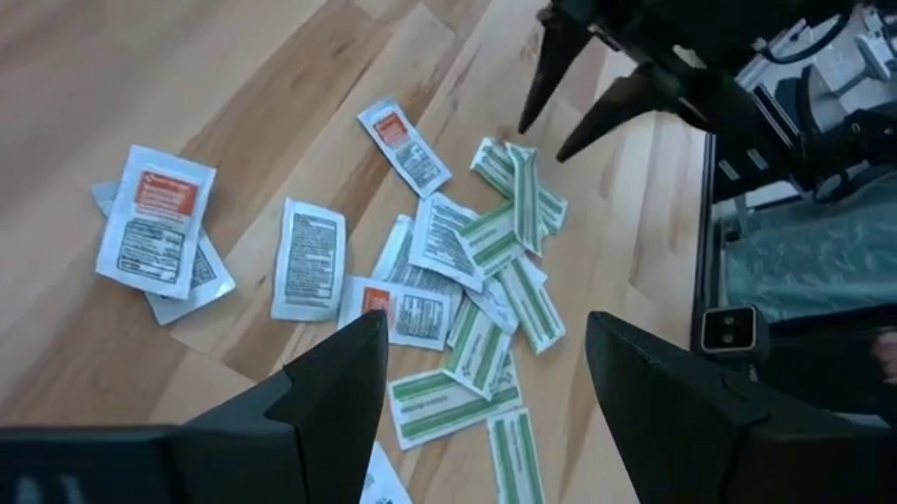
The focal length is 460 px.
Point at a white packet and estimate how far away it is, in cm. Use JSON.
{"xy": [310, 272], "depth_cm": 22.3}
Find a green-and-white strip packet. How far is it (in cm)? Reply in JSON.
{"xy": [437, 408], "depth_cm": 24.7}
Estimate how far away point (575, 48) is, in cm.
27.2
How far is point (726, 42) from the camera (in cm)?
22.5
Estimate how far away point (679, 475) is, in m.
0.070
